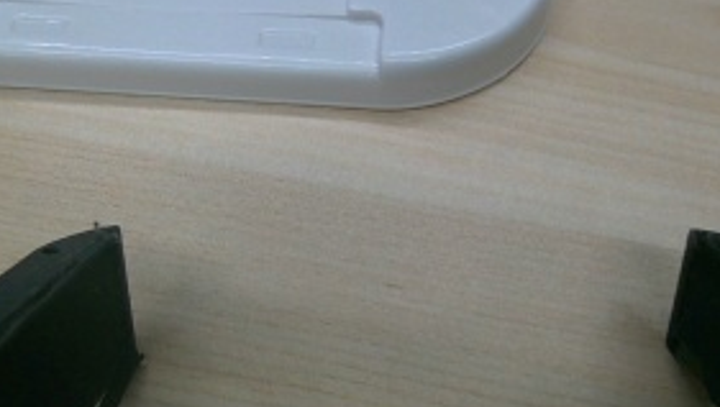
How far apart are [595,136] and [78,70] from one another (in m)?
0.110

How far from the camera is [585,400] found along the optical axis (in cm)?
9.4

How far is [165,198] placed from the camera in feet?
0.362

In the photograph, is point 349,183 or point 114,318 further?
point 349,183

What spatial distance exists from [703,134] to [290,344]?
96 millimetres

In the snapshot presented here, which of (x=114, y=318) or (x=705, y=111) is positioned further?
(x=705, y=111)

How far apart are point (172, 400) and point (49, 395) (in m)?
0.033

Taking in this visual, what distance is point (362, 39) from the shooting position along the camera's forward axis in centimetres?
11.6

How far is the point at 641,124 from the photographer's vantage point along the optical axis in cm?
12.0

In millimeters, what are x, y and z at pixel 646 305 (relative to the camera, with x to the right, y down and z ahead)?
(52, 19, 102)

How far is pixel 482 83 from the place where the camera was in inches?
4.78

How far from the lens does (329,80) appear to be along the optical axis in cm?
11.5

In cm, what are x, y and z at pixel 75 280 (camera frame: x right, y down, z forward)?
(-3.5, 0.9, 6.7)

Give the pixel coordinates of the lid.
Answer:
[193,19]

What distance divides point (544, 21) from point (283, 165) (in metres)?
0.072

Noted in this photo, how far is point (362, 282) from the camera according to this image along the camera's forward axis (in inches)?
4.05

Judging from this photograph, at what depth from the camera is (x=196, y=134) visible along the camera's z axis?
11.7 cm

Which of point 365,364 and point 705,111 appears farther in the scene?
point 705,111
